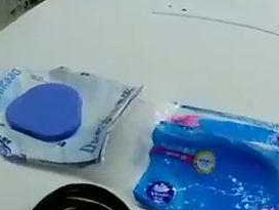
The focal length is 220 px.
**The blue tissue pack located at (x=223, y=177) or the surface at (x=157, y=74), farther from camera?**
The surface at (x=157, y=74) is more distant.

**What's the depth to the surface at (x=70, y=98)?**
Close to 227mm.

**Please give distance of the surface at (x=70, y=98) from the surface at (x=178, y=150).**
Best guess: 130mm.

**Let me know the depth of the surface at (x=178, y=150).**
Maybe 166mm.

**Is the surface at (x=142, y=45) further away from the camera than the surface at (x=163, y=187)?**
yes

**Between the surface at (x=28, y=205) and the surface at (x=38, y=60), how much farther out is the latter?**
Depth difference is 176mm.

